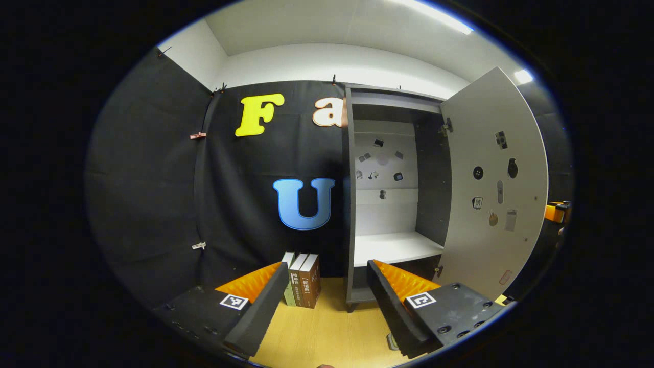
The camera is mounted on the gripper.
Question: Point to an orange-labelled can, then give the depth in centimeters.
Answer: Not in frame.

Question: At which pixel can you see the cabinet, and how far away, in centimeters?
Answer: (393, 204), 72.8 centimeters

